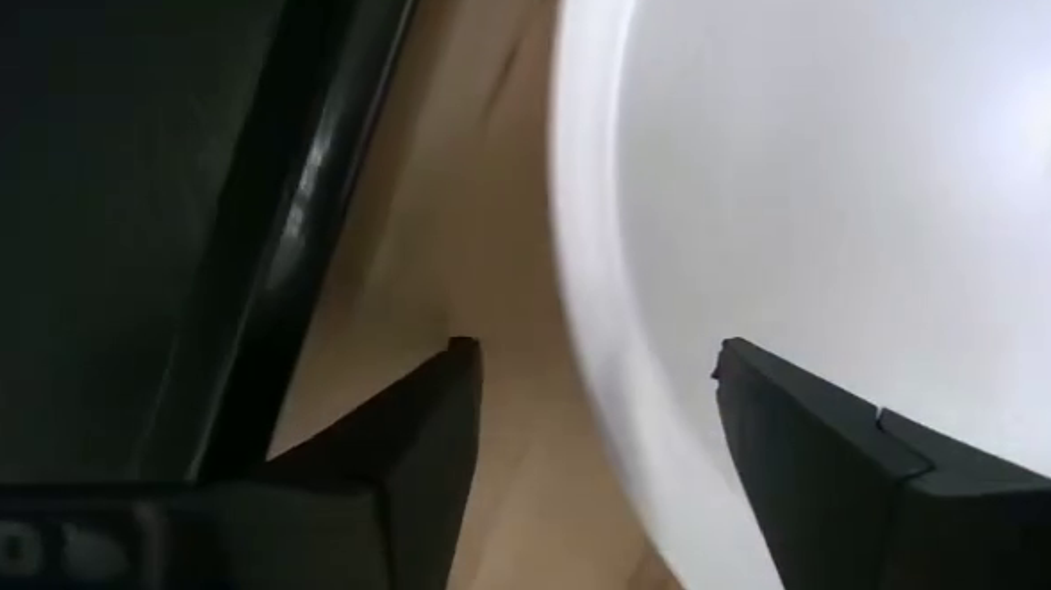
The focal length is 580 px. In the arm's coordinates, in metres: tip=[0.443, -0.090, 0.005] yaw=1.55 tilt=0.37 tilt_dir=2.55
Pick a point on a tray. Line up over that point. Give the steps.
Tray: pixel (134, 164)
Going straight down, the gripper lands at: (602, 362)
Error right in the picture ≈ -0.084 m
Error up in the picture ≈ 0.037 m
Picture right, in the arm's axes = (cos(yaw), sin(yaw)) = (cos(1.55), sin(1.55)) = (0.021, 1.000)
Picture up, in the arm's axes = (-sin(yaw), cos(yaw)) = (-1.000, 0.021)
Move = error right · picture right + error up · picture up = -0.084 · (0.021, 1.000) + 0.037 · (-1.000, 0.021) = (-0.039, -0.083) m
Target = tip + move = (0.443, -0.090) + (-0.039, -0.083) = (0.404, -0.173) m
Distance to move = √((-0.039)² + (-0.083)²) = 0.092 m
Already lined up (within 0.02 m)? 0.092 ≥ 0.02, so no
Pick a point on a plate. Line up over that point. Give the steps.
Plate: pixel (850, 164)
Going straight down, the gripper lands at: (602, 362)
Error right in the picture ≈ 0.057 m
Error up in the picture ≈ 0.042 m
Picture right, in the arm's axes = (cos(yaw), sin(yaw)) = (cos(1.55), sin(1.55)) = (0.021, 1.000)
Picture up, in the arm's axes = (-sin(yaw), cos(yaw)) = (-1.000, 0.021)
Move = error right · picture right + error up · picture up = 0.057 · (0.021, 1.000) + 0.042 · (-1.000, 0.021) = (-0.041, 0.058) m
Target = tip + move = (0.443, -0.090) + (-0.041, 0.058) = (0.402, -0.032) m
Distance to move = √((-0.041)² + 0.058²) = 0.071 m
Already lined up (within 0.02 m)? 0.071 ≥ 0.02, so no
